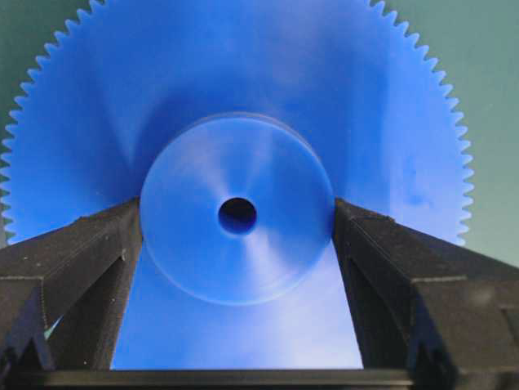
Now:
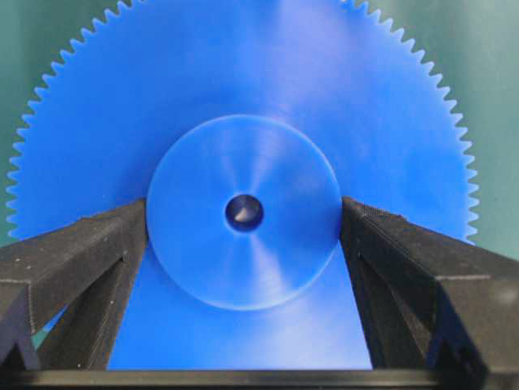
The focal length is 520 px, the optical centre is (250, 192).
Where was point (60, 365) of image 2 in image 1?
on the gripper
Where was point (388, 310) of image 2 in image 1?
on the gripper
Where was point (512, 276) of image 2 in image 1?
on the gripper
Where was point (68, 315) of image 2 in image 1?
on the gripper
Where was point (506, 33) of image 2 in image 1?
out of view
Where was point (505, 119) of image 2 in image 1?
out of view
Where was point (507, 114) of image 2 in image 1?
out of view
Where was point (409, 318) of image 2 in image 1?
on the gripper
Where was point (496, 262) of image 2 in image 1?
on the gripper
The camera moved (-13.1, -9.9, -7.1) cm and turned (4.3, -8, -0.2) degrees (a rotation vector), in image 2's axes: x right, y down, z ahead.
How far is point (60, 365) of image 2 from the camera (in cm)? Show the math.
Same point in image 1: it moves with the camera, so can't triangulate
Depth ≈ 12.2 cm
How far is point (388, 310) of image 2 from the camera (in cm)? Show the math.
Same point in image 1: it moves with the camera, so can't triangulate
Depth ≈ 13.4 cm
